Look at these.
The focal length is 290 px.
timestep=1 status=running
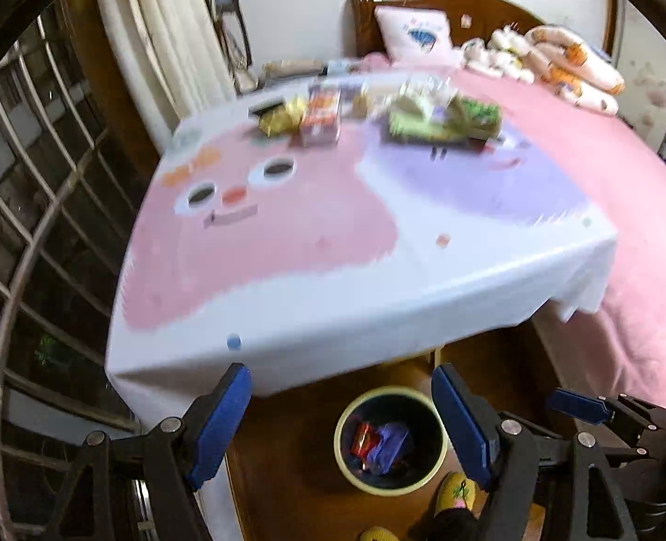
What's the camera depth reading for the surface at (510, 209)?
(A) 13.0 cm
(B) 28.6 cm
B
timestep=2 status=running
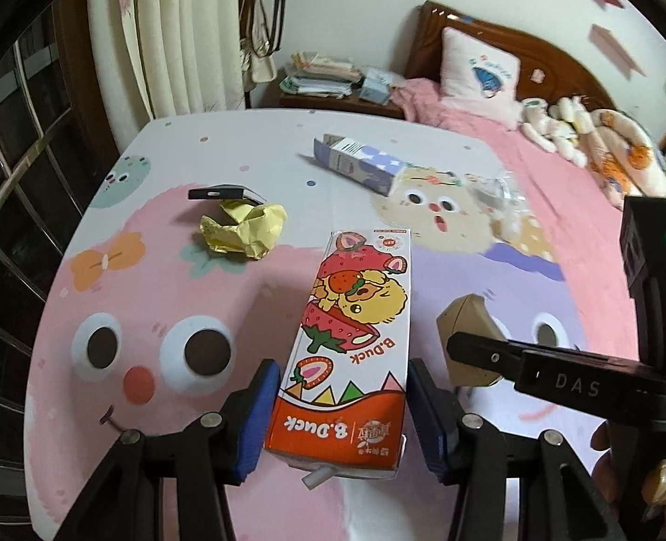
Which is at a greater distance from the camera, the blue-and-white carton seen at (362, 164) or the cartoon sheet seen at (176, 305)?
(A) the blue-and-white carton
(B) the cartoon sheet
A
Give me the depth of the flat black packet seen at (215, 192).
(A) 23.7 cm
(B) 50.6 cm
A
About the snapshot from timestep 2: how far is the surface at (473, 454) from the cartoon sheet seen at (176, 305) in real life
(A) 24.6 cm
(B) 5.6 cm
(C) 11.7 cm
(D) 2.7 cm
A
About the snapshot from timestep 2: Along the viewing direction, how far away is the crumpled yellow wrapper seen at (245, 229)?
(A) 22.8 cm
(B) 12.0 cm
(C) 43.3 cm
A
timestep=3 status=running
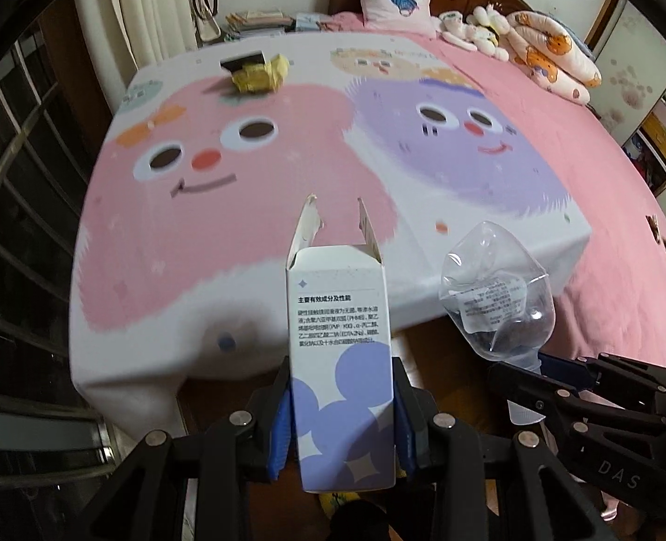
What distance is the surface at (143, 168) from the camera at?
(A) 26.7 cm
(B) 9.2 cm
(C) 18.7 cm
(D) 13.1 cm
A
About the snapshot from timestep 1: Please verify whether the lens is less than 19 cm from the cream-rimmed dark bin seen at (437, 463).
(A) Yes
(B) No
B
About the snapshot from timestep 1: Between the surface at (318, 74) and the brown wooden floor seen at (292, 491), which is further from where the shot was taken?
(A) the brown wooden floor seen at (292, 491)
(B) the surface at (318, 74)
B
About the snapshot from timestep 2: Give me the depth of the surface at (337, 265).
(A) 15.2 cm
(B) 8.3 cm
A
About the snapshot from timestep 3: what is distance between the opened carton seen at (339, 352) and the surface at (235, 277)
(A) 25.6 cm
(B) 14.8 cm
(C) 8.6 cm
B
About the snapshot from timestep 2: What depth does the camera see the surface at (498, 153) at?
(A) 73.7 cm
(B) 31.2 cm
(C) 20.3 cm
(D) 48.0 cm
A
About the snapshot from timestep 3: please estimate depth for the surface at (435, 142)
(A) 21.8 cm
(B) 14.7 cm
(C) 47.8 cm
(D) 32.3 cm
D
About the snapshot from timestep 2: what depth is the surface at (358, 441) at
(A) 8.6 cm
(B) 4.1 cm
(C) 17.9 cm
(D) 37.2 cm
A
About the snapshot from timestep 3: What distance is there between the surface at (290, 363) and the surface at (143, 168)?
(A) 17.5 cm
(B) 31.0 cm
B
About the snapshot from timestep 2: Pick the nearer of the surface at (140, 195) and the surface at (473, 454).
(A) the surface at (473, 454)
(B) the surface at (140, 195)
A
